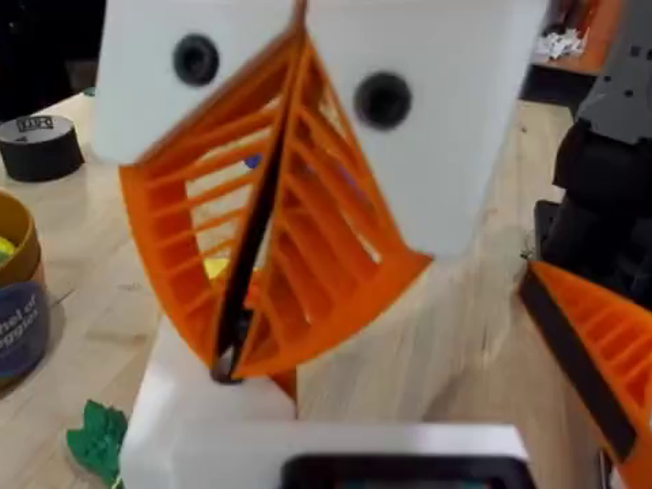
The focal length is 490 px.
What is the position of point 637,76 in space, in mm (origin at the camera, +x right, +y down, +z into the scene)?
(223, -121, 373)

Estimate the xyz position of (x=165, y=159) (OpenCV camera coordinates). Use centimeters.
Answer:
(-4.4, -2.3, 13.4)

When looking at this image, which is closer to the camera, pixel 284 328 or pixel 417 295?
pixel 284 328

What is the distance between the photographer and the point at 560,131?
799mm

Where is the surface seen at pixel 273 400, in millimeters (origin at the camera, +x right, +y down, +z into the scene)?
(-15, 45, 141)

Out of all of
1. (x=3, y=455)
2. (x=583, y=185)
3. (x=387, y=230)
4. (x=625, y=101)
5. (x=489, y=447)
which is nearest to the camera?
(x=489, y=447)

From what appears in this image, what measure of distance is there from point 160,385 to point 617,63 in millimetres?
393

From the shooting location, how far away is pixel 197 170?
13.4 cm

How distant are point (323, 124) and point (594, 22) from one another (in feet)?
6.181

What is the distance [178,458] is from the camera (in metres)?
0.098

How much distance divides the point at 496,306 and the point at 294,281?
0.345 m

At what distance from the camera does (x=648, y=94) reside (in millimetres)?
374

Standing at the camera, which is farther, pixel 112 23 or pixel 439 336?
pixel 439 336

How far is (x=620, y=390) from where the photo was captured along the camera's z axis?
180mm

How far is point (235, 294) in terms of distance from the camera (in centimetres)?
14.5

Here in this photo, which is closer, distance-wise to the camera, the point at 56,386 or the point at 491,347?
the point at 56,386

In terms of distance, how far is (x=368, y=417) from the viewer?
33.3cm

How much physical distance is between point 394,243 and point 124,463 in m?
0.081

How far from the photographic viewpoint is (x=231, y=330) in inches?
5.90

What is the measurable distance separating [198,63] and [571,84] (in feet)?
6.432

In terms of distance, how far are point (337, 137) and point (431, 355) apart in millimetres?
297

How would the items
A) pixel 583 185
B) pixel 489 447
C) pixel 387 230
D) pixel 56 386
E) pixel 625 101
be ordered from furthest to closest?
pixel 583 185 → pixel 625 101 → pixel 56 386 → pixel 387 230 → pixel 489 447

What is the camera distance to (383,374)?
0.365 meters
